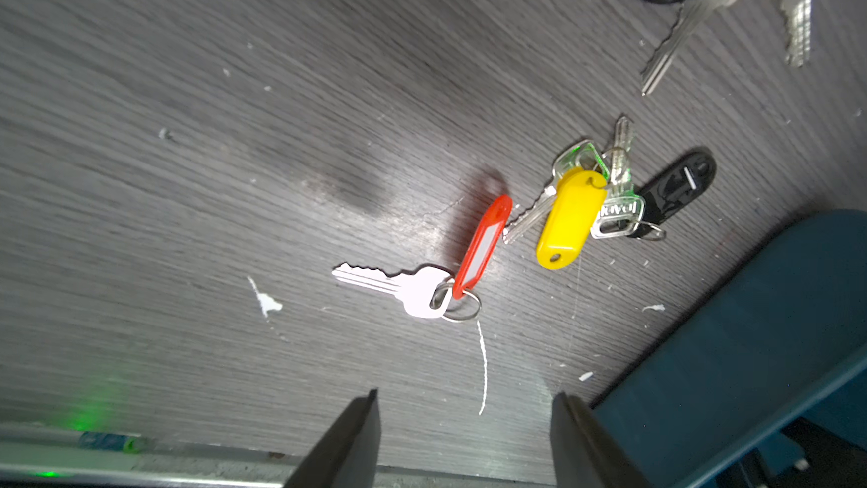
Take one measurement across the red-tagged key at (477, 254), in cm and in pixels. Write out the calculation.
Physical size ≈ 5.1 cm
Endpoints: (458, 298), (505, 195)
Size in pixels = sqrt((505 - 458)^2 + (298 - 195)^2) = 113 px
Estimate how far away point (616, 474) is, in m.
0.065
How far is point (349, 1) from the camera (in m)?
0.098
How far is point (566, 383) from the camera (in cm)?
21.7
